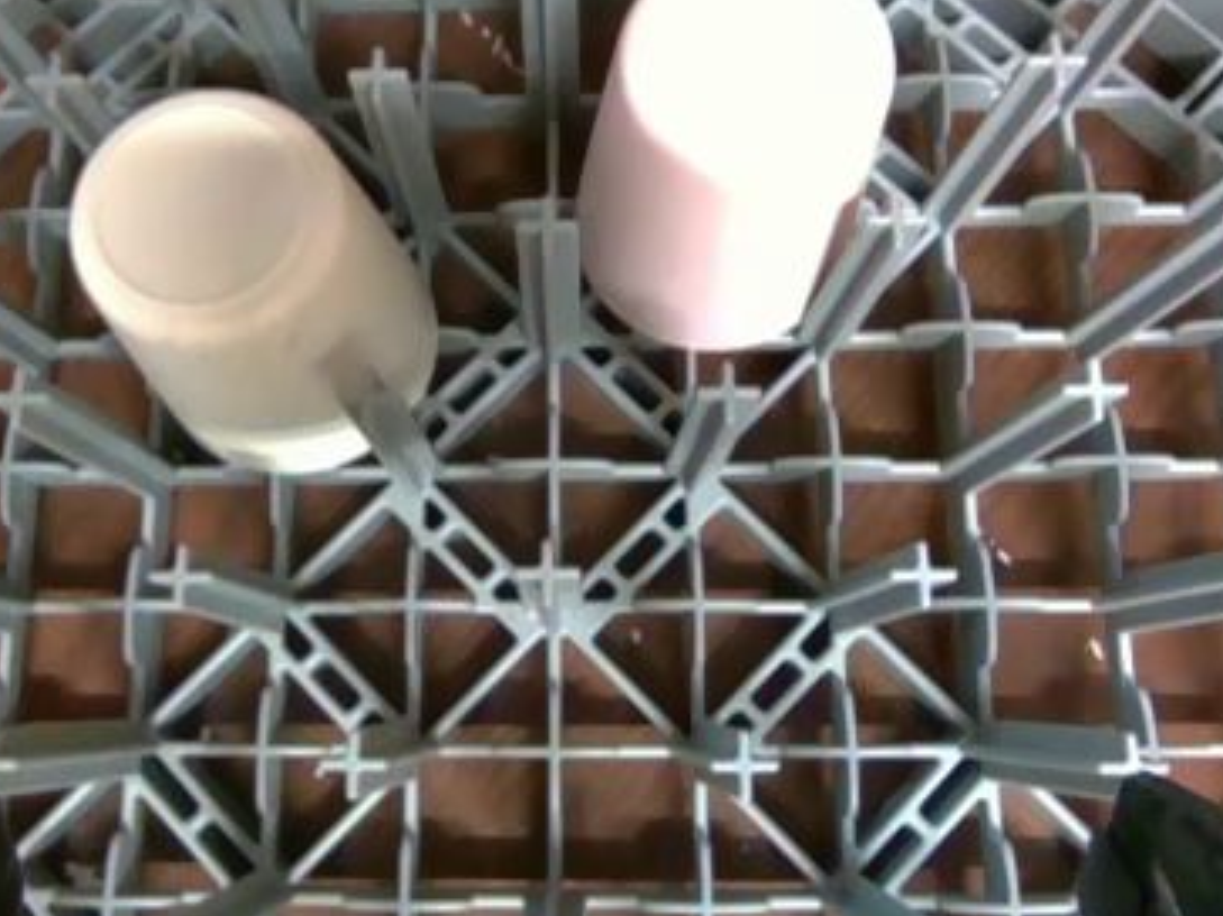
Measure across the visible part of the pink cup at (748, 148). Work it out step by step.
True size ≈ 5.7 cm
Endpoints: (601, 108), (864, 180)
Size in pixels = sqrt((864 - 601)^2 + (180 - 108)^2) = 273 px
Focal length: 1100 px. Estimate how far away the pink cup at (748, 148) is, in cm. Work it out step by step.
Distance = focal length * true size / size in pixels = 1100 * 5.7 / 273 = 23.0 cm
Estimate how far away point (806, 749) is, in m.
0.283
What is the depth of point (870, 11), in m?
0.223
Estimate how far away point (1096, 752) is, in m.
0.219
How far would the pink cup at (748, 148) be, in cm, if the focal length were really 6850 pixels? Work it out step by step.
Distance = focal length * true size / size in pixels = 6850 * 5.7 / 273 = 143.0 cm
